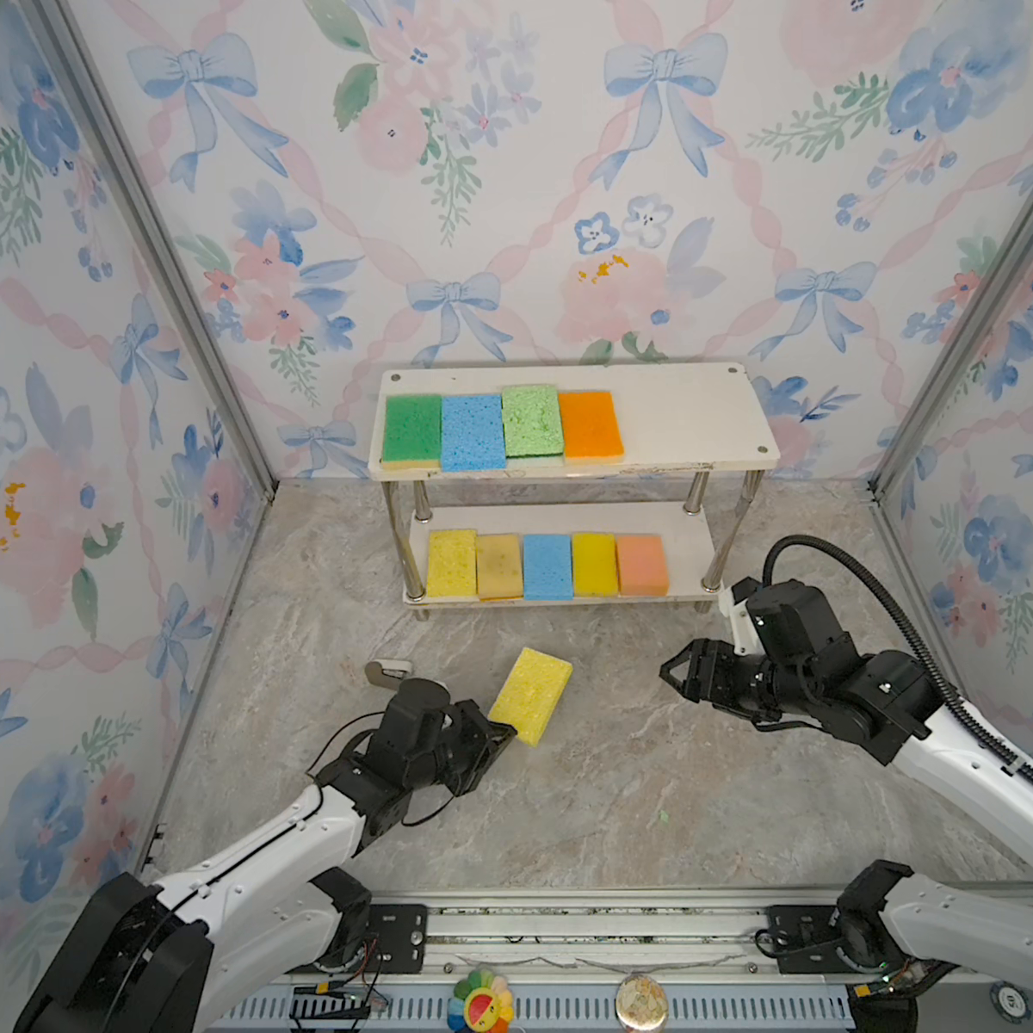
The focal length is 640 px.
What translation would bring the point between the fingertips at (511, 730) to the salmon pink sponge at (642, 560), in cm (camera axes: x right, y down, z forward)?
19.9, -22.1, 16.3
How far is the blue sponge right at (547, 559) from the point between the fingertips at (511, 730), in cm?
28.5
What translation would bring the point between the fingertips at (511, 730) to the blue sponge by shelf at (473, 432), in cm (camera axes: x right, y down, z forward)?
-4.3, -38.1, -6.7
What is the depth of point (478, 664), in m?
0.993
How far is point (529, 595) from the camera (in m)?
0.977
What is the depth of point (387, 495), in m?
0.800
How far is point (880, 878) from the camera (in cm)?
67.7
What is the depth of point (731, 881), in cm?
80.1
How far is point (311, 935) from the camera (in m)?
0.607
